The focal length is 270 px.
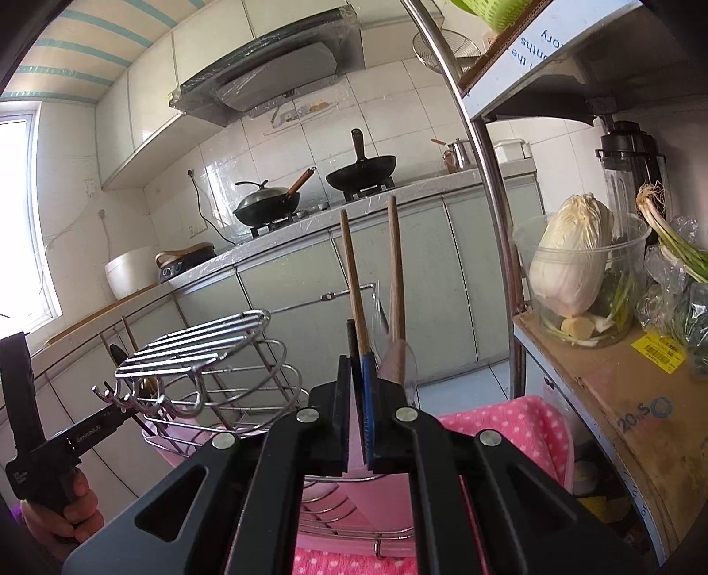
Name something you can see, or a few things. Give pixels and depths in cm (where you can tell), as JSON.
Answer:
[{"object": "cabbage", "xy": [571, 252], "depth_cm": 26.0}, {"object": "thin dark stick-like utensil", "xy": [352, 350]}]

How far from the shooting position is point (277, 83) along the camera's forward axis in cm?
105.8

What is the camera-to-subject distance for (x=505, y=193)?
381 mm

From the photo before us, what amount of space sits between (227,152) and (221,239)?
1.789ft

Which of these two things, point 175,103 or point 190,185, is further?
point 190,185

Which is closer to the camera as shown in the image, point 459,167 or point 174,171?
point 459,167

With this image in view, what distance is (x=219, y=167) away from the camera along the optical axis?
4.548 feet

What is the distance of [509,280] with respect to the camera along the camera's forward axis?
431 mm

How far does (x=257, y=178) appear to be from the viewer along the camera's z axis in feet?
4.58

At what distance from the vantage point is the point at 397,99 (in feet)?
3.92

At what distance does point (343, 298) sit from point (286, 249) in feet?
0.88

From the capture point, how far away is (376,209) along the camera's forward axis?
853mm

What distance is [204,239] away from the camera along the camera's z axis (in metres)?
1.53

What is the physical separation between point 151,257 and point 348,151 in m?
1.18

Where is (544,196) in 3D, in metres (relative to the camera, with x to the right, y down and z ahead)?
(0.673, -0.340, 0.759)

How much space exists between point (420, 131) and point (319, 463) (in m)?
1.52

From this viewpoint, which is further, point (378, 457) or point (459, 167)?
point (459, 167)

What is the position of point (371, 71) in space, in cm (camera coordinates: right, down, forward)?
(8.6, -122.4, 114.7)
